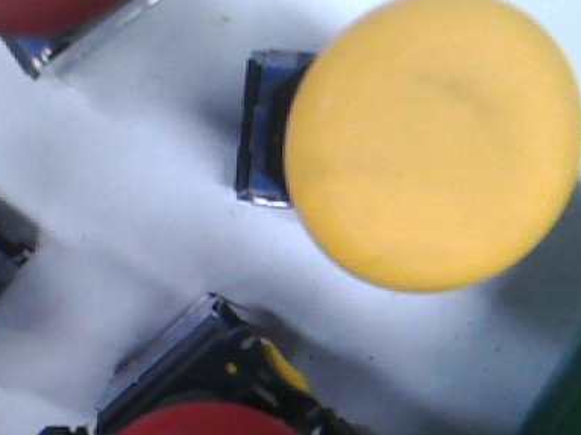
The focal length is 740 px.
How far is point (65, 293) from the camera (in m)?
0.173
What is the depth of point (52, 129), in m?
0.163
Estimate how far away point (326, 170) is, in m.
0.095
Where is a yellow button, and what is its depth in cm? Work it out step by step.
Location: (434, 138)
Endpoints: (335, 42), (536, 242)
Size in pixels = √((536 − 335)² + (242 − 42)²) = 284 px
Actual size ≈ 3.8 cm
Distance = focal length × actual size ÷ size in pixels = 740 × 3.8 ÷ 284 = 9.9 cm
